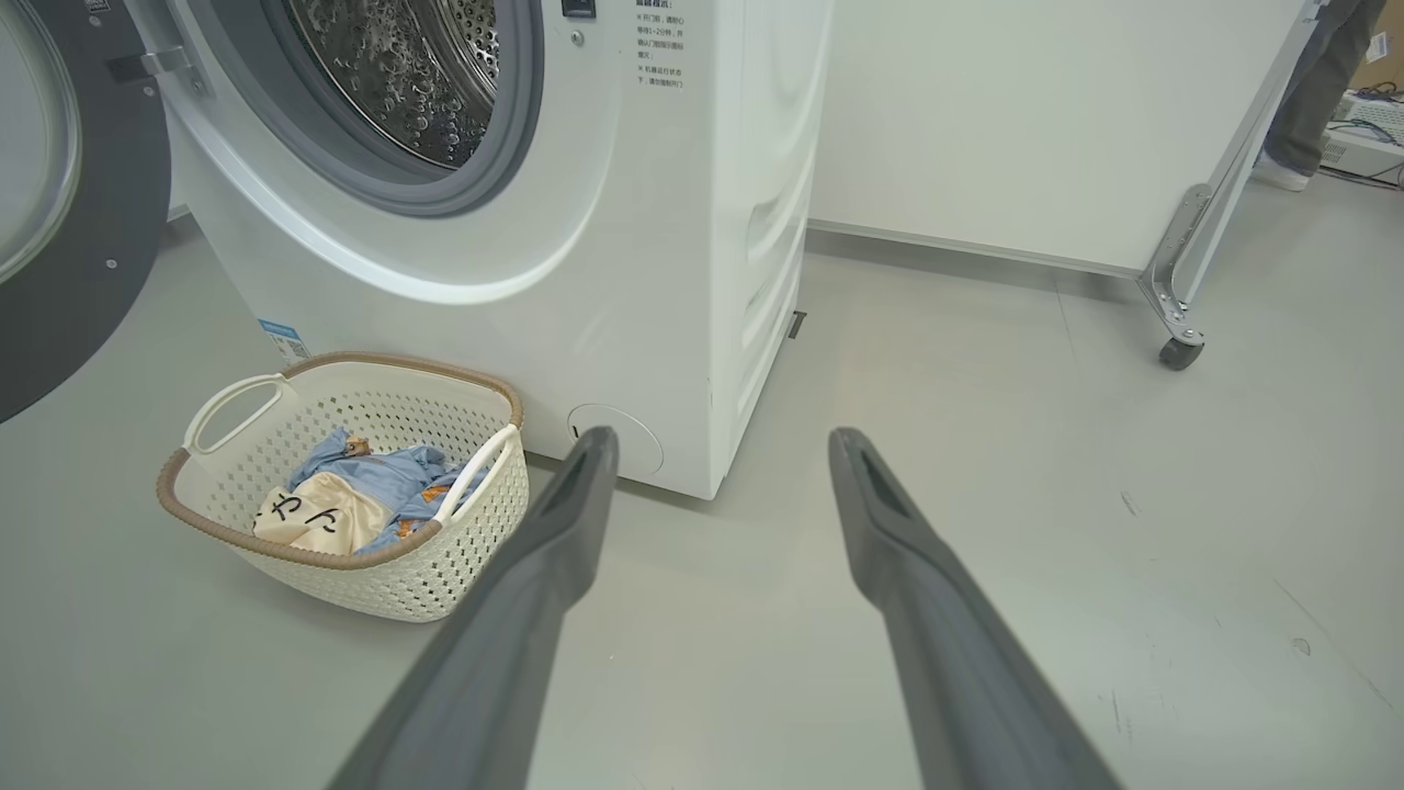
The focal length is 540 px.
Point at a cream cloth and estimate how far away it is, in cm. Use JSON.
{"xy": [329, 519], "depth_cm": 50.9}
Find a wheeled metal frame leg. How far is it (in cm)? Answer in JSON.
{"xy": [1181, 349], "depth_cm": 80.5}
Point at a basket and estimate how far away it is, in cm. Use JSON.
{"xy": [407, 402], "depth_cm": 61.2}
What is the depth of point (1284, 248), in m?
1.18
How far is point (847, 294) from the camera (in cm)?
99.0
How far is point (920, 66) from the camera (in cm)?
81.0
